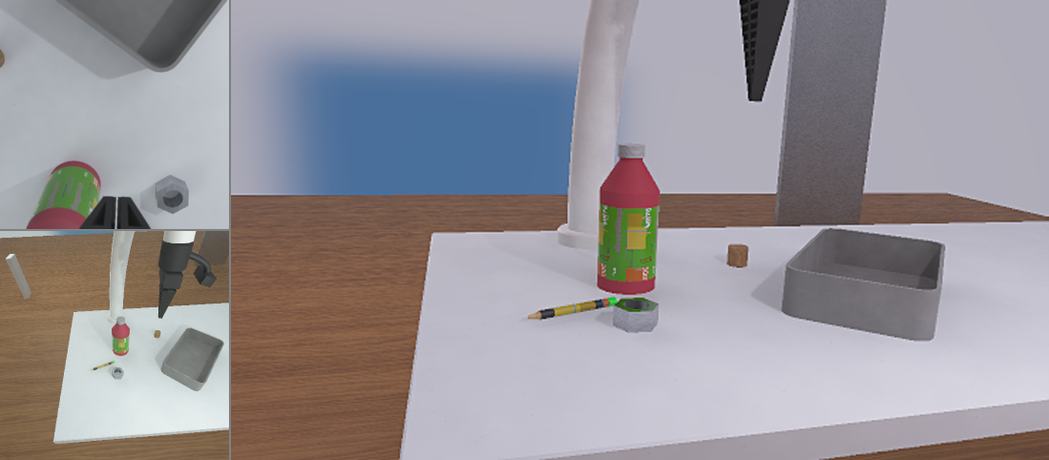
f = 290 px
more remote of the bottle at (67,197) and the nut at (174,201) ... the nut
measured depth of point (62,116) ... 343 millimeters
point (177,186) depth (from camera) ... 345 millimeters
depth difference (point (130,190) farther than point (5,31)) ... 57 millimeters
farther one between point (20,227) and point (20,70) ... point (20,227)
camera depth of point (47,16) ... 309 millimeters
